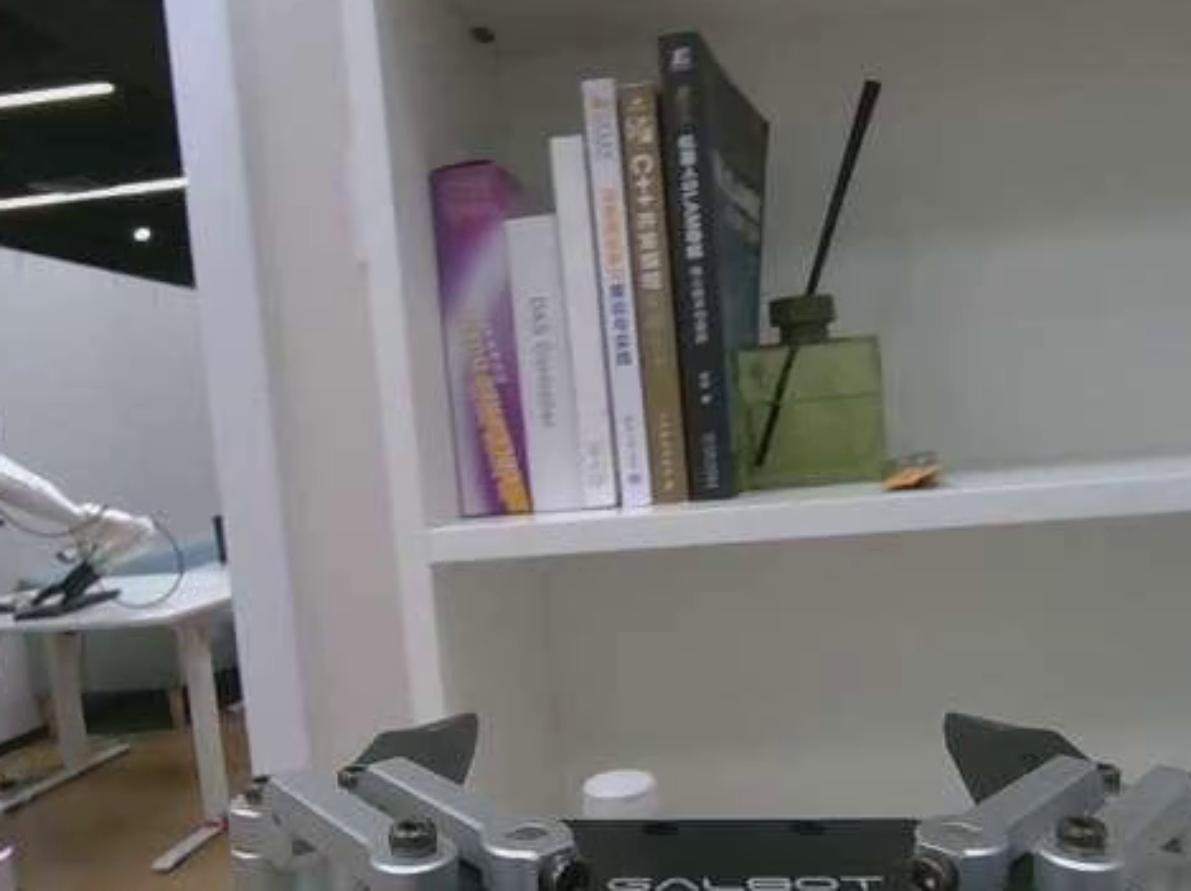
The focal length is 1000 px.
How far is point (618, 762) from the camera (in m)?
0.779
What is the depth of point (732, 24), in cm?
70.5
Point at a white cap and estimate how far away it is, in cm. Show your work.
Position in the image: (620, 788)
Endpoints: (580, 794), (656, 794)
Size in the image = 656 - 580 = 76 px
Physical size ≈ 4.0 cm
Depth = focal length × physical size / size in the image = 1000 × 4.0 / 76 = 52.6 cm
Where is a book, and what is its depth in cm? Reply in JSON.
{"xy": [714, 265], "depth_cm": 55.6}
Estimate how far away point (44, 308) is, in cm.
435.0
